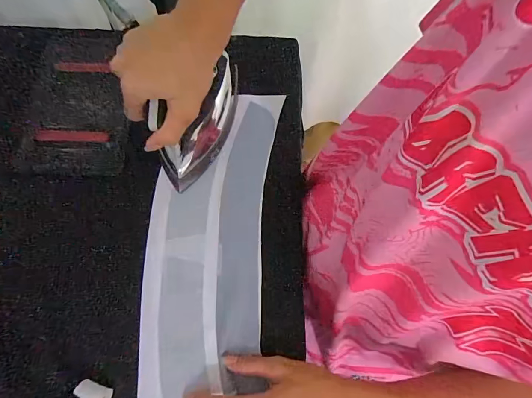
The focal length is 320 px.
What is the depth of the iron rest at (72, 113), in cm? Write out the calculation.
Endpoints: (74, 37), (75, 176)
Physical size ≈ 19.8 cm
Apparent size = √((75 − 74)² + (176 − 37)²) = 139 px
Depth = focal length × physical size / apparent size = 320 × 19.8 / 139 = 45.6 cm
